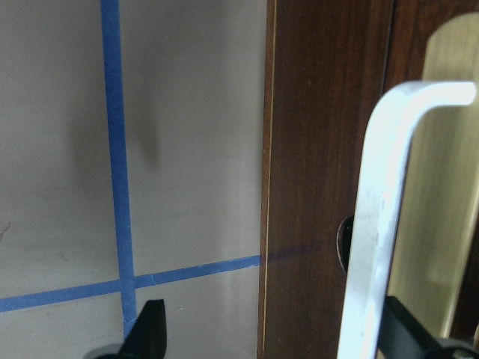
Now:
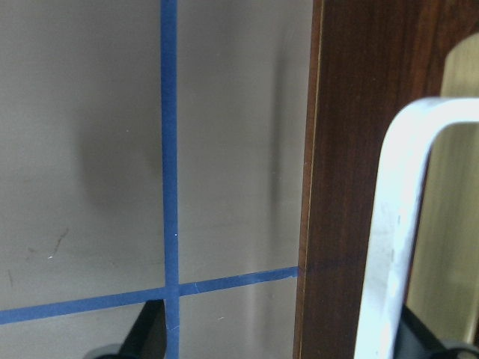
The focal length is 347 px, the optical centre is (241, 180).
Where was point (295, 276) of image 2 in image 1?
[257, 265]
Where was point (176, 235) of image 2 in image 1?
[128, 226]
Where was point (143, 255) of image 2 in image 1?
[94, 248]
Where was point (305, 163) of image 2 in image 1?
[263, 151]
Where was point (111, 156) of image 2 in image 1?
[53, 146]
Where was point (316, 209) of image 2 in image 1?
[273, 197]
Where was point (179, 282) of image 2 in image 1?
[135, 274]
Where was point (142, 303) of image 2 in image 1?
[96, 296]
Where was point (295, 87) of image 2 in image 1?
[250, 71]
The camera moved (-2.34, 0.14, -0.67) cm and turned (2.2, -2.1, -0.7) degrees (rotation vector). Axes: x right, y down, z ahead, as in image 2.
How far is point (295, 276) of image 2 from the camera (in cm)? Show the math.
Match in image 1: (257, 265)
Lens distortion: small
Without the rotation = (257, 265) rotated by (-2.2, 2.1, 0.7) degrees = (269, 280)
Parallax in x = 269 - 295 = -26 px
Pixels from centre = 269 - 241 = 28 px
Depth = (focal length * move right - pixels from centre * move ahead) / parallax = (347 * (-2.34) - 28 * (-0.67)) / (-26) = (-811.98 - (-18.76)) / (-26) = -793.22 / (-26) = 30.5 cm
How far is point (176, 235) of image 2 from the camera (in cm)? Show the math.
Match in image 1: (128, 226)
Lens distortion: small
Without the rotation = (128, 226) rotated by (-2.2, 2.1, 0.7) degrees = (141, 238)
Parallax in x = 141 - 176 = -35 px
Pixels from centre = 141 - 241 = -100 px
Depth = (focal length * move right - pixels from centre * move ahead) / parallax = (347 * (-2.34) - (-100) * (-0.67)) / (-35) = (-811.98 - 67) / (-35) = -878.98 / (-35) = 25.1 cm
